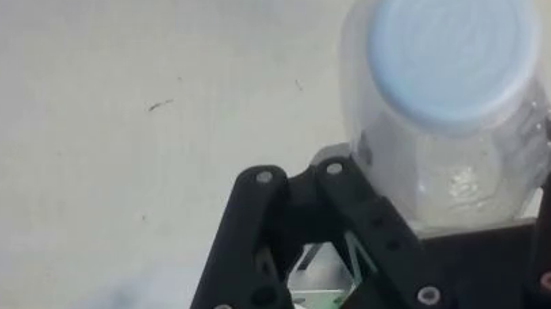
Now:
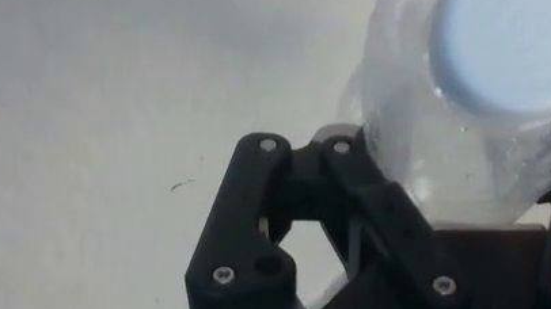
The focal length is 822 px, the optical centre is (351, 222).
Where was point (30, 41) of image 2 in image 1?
out of view
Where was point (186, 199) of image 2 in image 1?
[166, 119]
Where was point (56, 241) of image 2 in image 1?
[30, 164]
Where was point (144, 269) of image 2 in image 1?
[127, 188]
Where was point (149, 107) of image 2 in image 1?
[117, 25]
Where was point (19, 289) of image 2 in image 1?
out of view
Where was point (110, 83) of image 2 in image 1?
out of view
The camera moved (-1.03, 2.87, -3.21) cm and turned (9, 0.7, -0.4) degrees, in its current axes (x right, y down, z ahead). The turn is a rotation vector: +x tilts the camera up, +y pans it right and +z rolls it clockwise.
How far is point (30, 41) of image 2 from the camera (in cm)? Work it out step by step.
Same point in image 1: out of view, so can't triangulate
Estimated depth: about 39.8 cm
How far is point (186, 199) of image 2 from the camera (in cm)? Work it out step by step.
Same point in image 1: (166, 119)
Lens distortion: small
Without the rotation = (166, 119) rotated by (-9, -0.7, 0.4) degrees = (157, 247)
Parallax in y = 247 - 199 = 48 px
Pixels from centre = 247 - 222 = 25 px
Depth = (focal length * move down - pixels from centre * move ahead) / parallax = (822 * 2.87 - 25 * (-3.21)) / 48 = (2359.14 - (-80.25)) / 48 = 2439.39 / 48 = 50.8 cm
